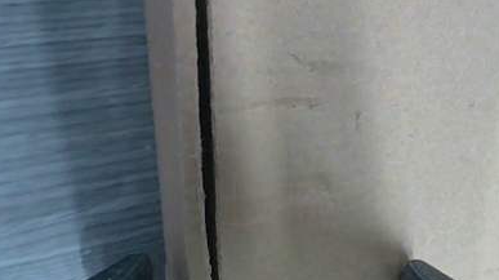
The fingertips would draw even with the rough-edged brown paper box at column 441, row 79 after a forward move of 31 millimetres.
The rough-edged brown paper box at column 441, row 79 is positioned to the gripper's right.
